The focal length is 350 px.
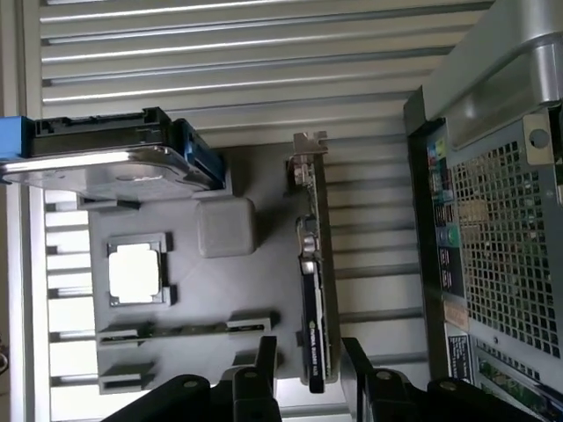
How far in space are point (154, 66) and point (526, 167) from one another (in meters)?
0.315

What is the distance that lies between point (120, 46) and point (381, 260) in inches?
12.62

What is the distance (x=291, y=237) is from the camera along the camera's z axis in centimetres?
31.2

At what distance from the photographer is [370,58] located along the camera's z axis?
1.063 ft

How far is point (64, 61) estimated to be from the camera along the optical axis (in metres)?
0.334

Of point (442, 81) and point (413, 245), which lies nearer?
point (442, 81)

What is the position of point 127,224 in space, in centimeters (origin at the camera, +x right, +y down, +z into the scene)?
(-13.9, 0.9, 31.3)

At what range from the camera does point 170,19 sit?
13.06 inches

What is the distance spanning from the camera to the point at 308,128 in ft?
1.059

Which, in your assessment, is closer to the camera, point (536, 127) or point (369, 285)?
point (536, 127)

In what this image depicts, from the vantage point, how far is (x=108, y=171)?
18.8 centimetres

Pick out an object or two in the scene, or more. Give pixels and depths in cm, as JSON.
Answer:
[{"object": "case", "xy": [501, 229], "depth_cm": 20.3}, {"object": "stick", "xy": [185, 328], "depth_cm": 30.1}]

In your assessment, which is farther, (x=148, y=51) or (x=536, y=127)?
(x=148, y=51)

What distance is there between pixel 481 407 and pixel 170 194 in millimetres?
248

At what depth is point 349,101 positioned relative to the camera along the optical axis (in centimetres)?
32.2

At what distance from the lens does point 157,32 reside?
0.332 meters

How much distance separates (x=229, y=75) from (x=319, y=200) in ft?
0.543

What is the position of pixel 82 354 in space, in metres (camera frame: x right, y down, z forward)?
(-0.182, 0.128, 0.315)
